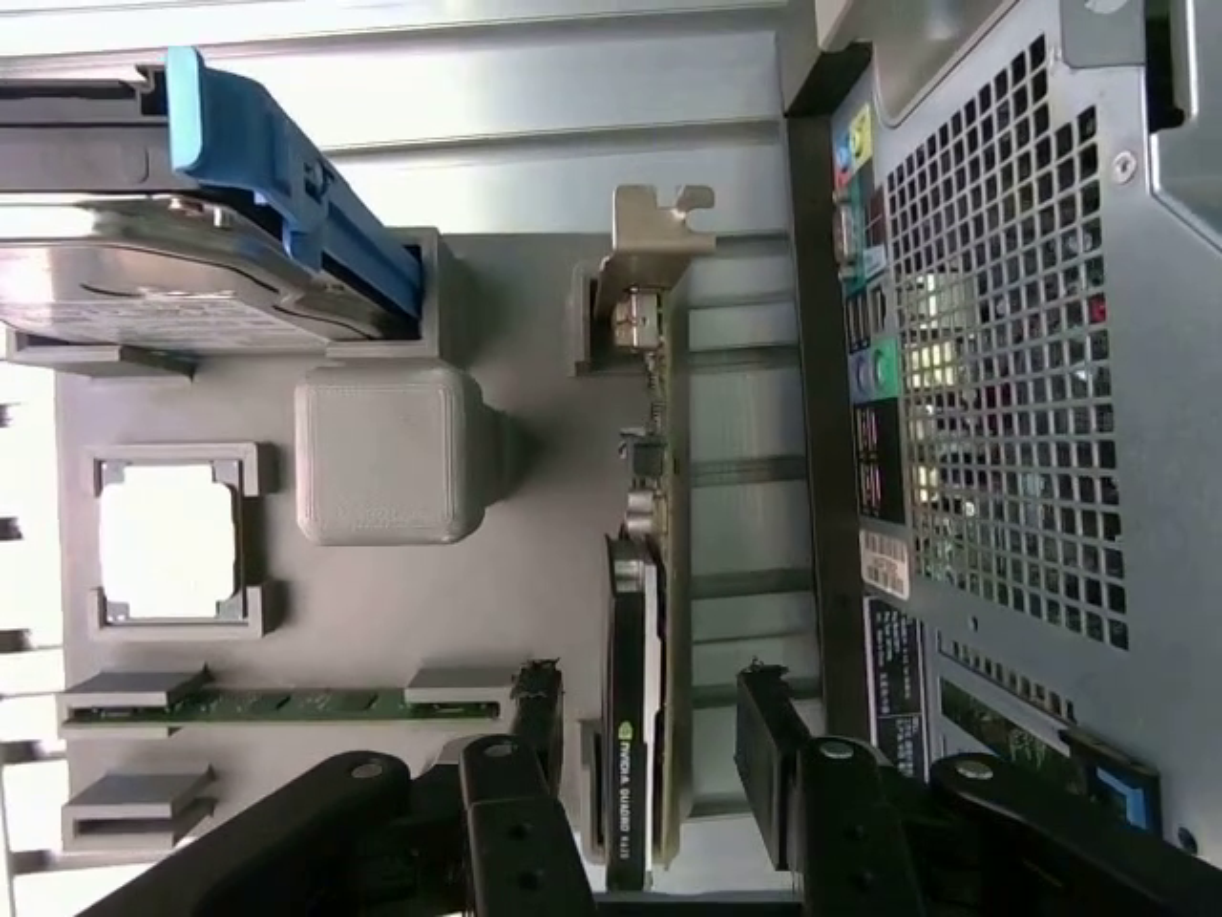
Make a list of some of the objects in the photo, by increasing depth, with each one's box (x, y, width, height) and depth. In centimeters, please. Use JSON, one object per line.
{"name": "hard drive", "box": [0, 195, 405, 160], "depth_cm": 14.0}
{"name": "gray component tray", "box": [57, 237, 590, 586], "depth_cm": 26.1}

